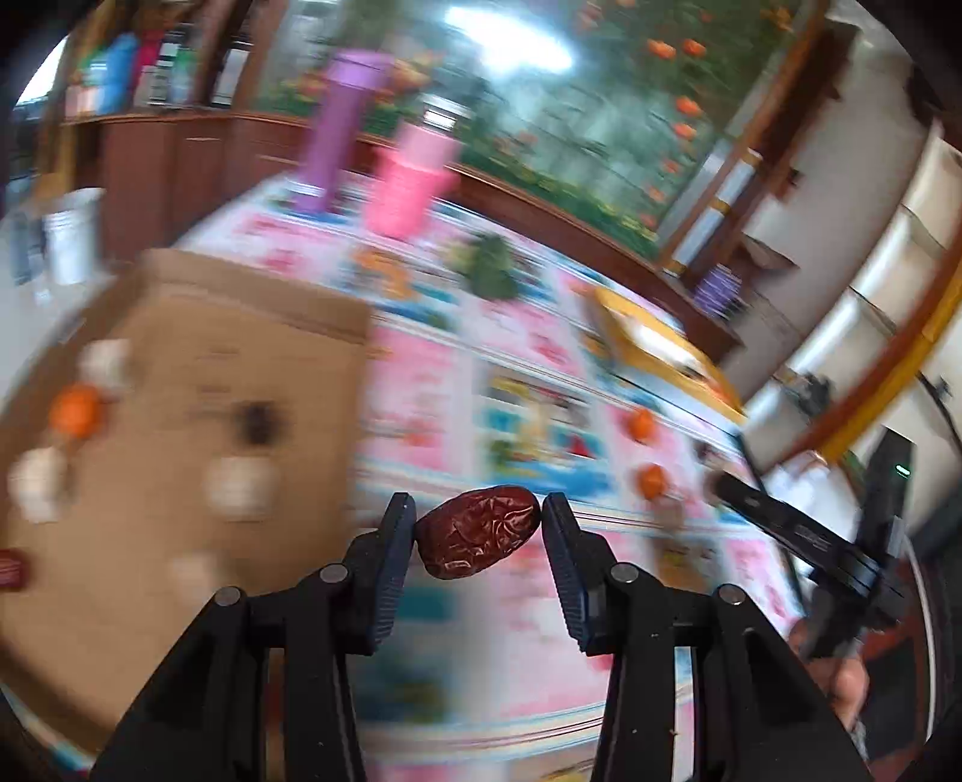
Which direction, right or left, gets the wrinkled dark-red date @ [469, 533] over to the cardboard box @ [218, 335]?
left
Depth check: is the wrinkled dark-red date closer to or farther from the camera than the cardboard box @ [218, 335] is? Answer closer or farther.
closer
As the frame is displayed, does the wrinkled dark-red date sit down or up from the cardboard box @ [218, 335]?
down
